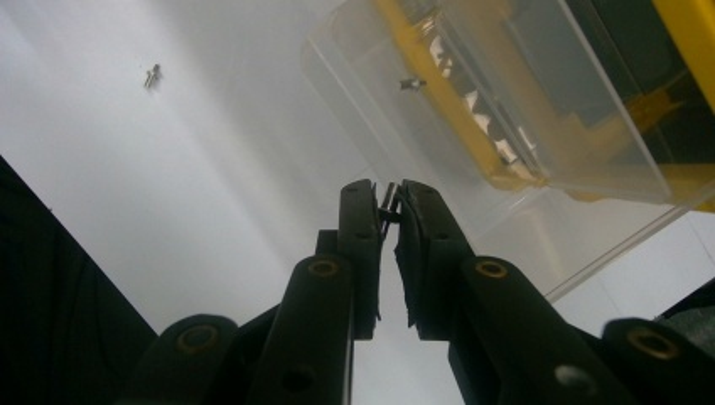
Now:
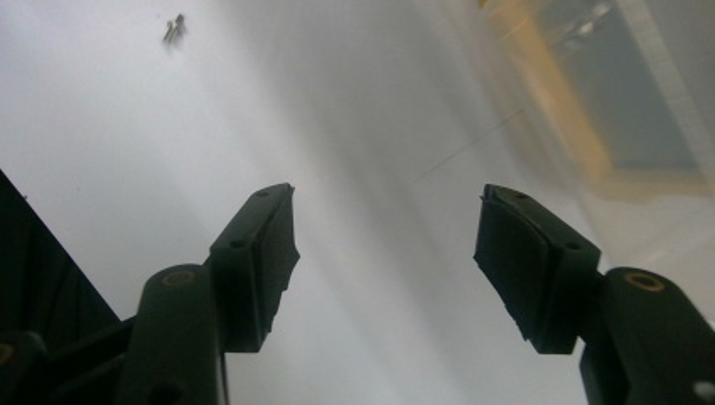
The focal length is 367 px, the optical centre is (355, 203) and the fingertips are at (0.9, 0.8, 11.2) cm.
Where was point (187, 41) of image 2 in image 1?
[163, 84]
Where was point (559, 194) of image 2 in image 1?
[468, 187]
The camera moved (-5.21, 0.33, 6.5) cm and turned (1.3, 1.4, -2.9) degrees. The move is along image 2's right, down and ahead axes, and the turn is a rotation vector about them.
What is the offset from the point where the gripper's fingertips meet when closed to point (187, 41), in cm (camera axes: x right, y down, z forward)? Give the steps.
Match in image 1: (163, 84)
Lens distortion: small
Without the rotation = (163, 84) rotated by (-1.3, -1.4, 2.9) degrees = (159, 82)
Disparity in y = 82 - 41 = 41 px
Pixels from centre = 82 - 203 = -121 px
Depth = (focal length · move down - pixels from centre · move ahead) / disparity = (367 · 0.33 - (-121) · 6.5) / 41 = (121.11 - (-786.5)) / 41 = 907.61 / 41 = 22.1 cm
Right of the camera ≈ -10.2 cm
Down from the camera ≈ -9.9 cm
Offset = (right, down, depth) - fingertips = (-10.2, -9.9, 22.1) - (0.9, 0.8, 11.2) = (-11.1, -10.7, 10.9) cm
If I closed now, would that point be between the fingertips? no
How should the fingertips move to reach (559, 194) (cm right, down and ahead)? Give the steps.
Match in image 1: (468, 187)
Lens distortion: small
Without the rotation = (468, 187) rotated by (-1.3, -1.4, 2.9) degrees = (459, 201)
Disparity in x = 459 - 559 = -100 px
Pixels from centre = 459 - 355 = 104 px
Depth = (focal length · move right - pixels from centre · move ahead) / disparity = (367 · (-5.21) - 104 · 6.5) / (-100) = (-1912.07 - 676) / (-100) = -2588.07 / (-100) = 25.9 cm
Right of the camera = (x - centre x) · depth / focal length = (559 - 355) · 25.9 / 367 = 14.4 cm
Down from the camera = (y - centre y) · depth / focal length = (194 - 203) · 25.9 / 367 = -0.6 cm
Offset = (right, down, depth) - fingertips = (14.4, -0.6, 25.9) - (0.9, 0.8, 11.2) = (13.5, -1.4, 14.7) cm
If I closed now, would that point be between the fingertips? no
